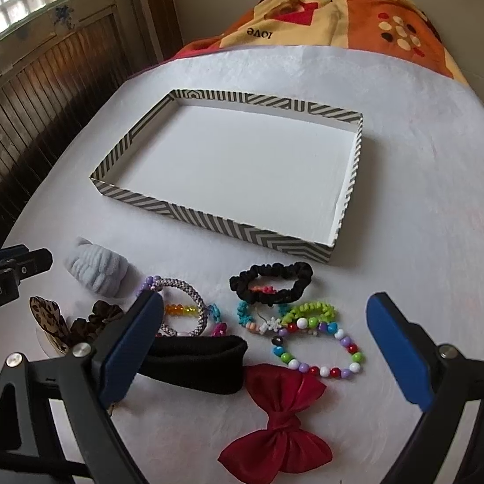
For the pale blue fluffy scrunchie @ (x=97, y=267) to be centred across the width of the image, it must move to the right.
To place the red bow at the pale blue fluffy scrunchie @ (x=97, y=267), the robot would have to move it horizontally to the left in the image.
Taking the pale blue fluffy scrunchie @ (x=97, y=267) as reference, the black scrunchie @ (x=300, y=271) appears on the right side in the photo.
